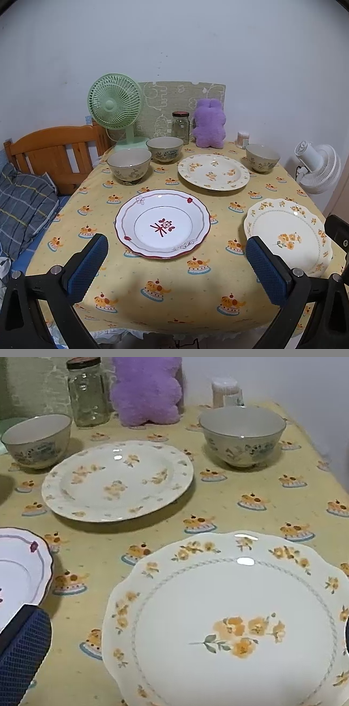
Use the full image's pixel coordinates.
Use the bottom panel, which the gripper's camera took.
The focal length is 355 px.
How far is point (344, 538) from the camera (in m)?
0.39
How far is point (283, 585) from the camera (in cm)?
32.1
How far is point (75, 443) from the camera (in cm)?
63.3
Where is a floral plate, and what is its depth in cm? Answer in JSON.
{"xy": [118, 480], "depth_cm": 50.3}
